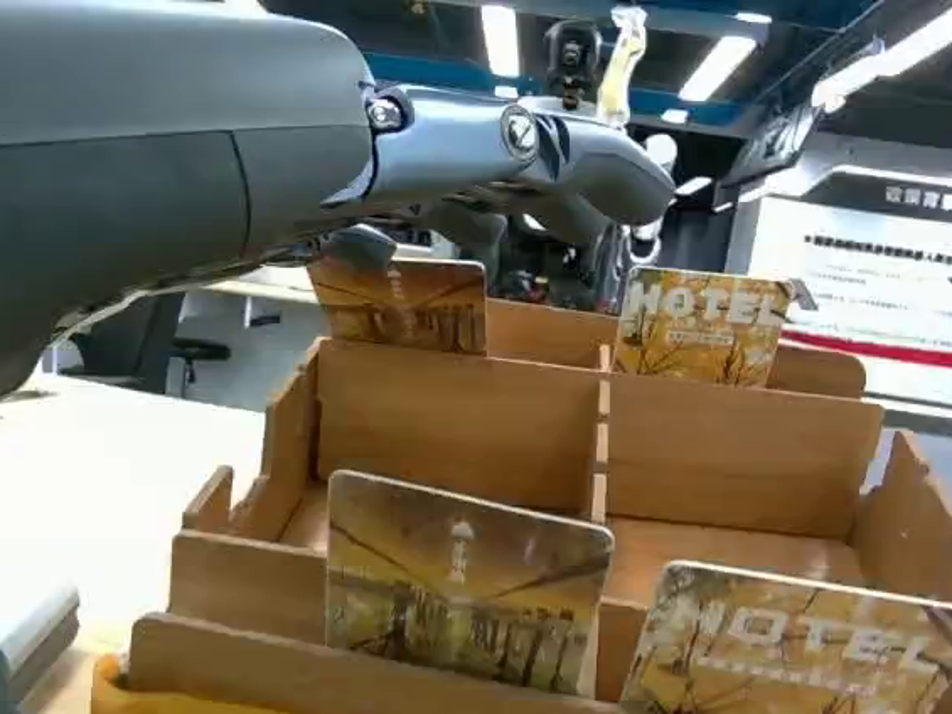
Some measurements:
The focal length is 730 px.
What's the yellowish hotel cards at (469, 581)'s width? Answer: approximately 5.1 centimeters
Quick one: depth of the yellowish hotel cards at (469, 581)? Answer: approximately 13.4 centimeters
